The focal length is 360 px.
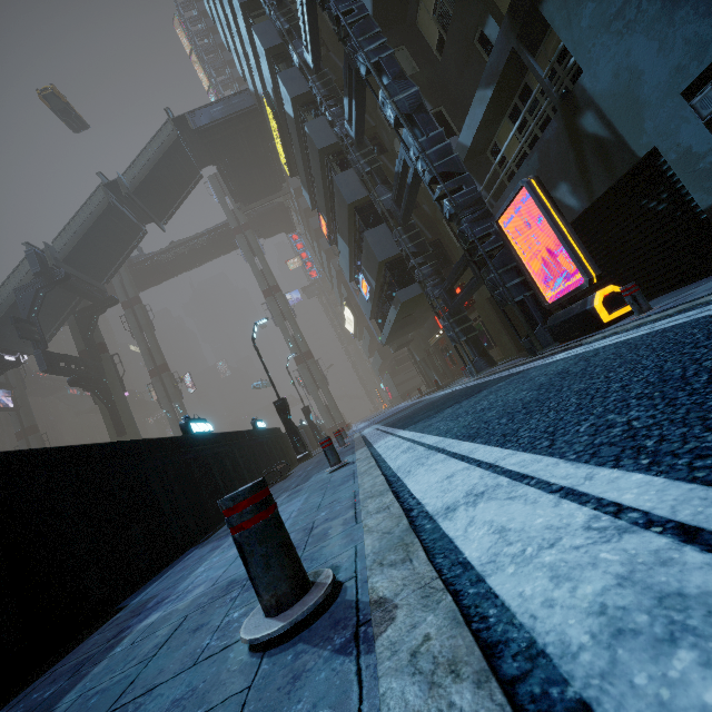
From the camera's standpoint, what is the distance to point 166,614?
2654 millimetres

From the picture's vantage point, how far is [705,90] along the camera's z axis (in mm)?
5398

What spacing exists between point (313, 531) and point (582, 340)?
643cm

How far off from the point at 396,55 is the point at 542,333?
1223 cm

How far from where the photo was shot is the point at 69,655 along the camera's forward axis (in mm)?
2885

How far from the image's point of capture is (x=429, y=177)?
9.71 metres

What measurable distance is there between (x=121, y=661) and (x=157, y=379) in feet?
143

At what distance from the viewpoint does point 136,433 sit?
29.0m

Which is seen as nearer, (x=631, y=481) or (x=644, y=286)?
(x=631, y=481)

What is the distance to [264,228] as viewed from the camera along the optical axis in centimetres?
4853

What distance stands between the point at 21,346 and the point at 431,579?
37169 mm

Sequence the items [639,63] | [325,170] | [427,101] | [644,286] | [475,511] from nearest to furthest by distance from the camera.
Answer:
[475,511] < [639,63] < [644,286] < [427,101] < [325,170]

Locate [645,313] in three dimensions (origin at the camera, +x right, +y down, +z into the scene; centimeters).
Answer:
(466, -69, 572)

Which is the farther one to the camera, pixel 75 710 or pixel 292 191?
pixel 292 191

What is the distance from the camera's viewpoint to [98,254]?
2828cm

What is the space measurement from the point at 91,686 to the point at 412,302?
1476 centimetres

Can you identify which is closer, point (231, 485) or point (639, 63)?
point (639, 63)

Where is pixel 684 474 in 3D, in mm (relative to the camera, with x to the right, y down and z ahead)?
(1097, 395, 1188)

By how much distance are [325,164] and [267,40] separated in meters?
6.49

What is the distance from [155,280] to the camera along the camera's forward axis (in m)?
47.9

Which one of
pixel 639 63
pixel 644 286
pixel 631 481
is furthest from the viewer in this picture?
pixel 644 286

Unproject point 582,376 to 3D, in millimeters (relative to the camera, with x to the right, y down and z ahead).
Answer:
(2314, 210, 3639)

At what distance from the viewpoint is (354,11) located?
35.8 feet
